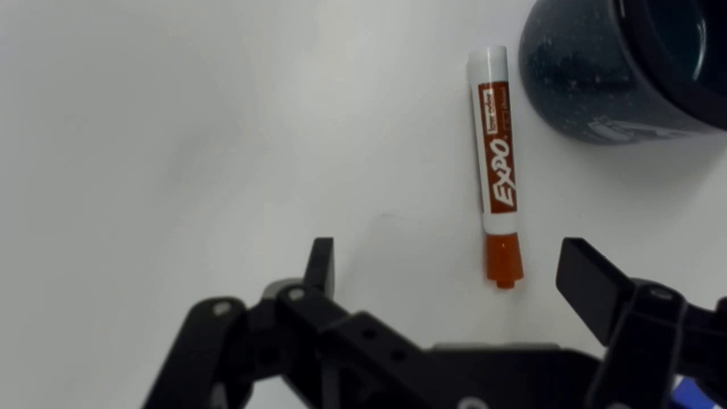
Compared with the point at (183, 91), is the point at (617, 89) closer to the camera? Yep
what is distance of the marker near (497, 153) to the camera
Answer in inches. Reply in plain English. Depth: 8.3 in.
From this vantage point, how far off is the point at (440, 79) (inches)? Reply in plain English. It's 8.6 in away.
Compute the depth of the point at (439, 160) in camera coordinates. Answer in inches. Reply in plain English. I'd estimate 8.8 in.
How distant is the marker near (497, 153) from the point at (119, 91) (inches)? Reply in plain English. It comes to 7.8 in.
Check whether the distance from the camera to the point at (119, 91) exceeds 7 in. Yep
